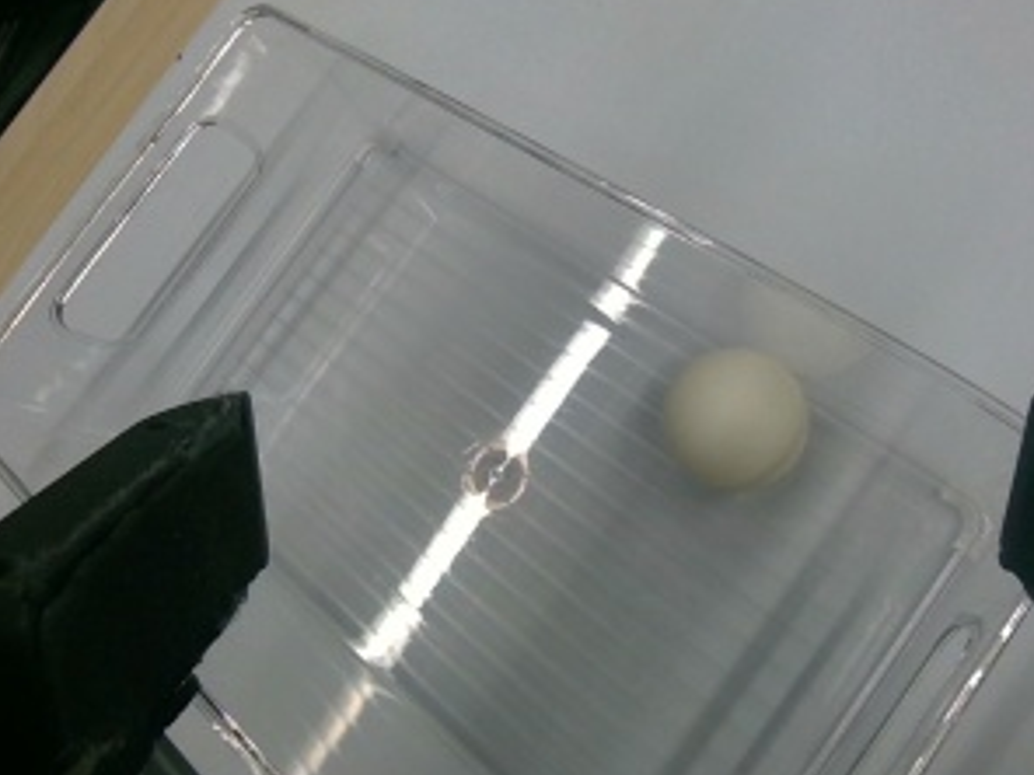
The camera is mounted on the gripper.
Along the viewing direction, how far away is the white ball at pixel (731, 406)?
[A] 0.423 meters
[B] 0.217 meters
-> B
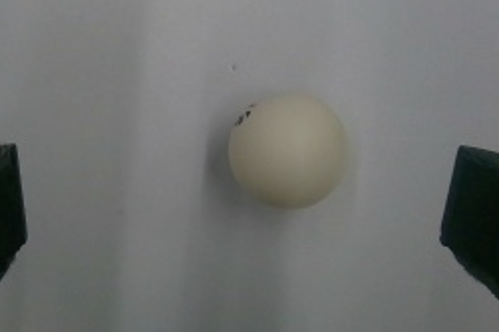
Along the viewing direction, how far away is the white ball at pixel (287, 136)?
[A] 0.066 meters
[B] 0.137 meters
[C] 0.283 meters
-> B
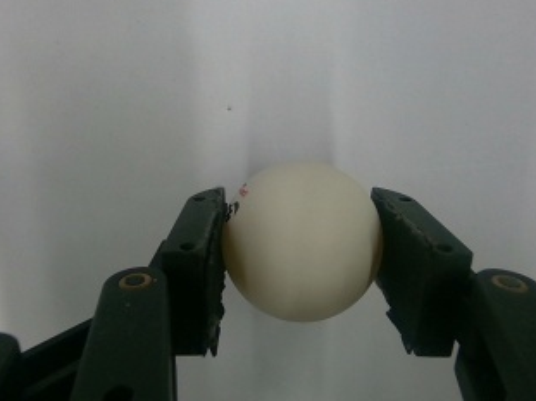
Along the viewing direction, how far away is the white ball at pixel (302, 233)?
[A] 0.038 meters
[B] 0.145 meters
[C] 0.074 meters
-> C
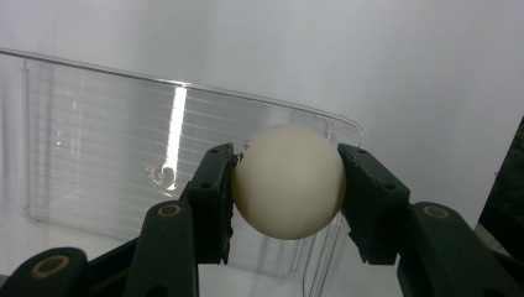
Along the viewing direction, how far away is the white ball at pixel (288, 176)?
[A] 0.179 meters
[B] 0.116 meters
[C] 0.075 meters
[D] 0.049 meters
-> C
